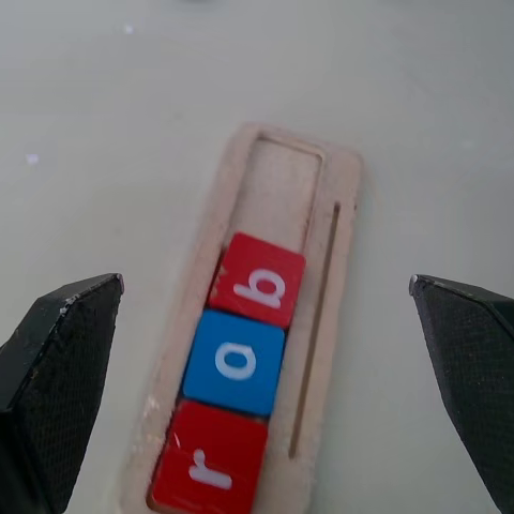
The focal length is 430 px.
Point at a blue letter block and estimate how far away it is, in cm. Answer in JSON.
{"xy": [235, 361], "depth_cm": 14.3}
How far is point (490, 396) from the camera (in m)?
0.072
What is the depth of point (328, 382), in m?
0.151
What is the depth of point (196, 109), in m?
0.200
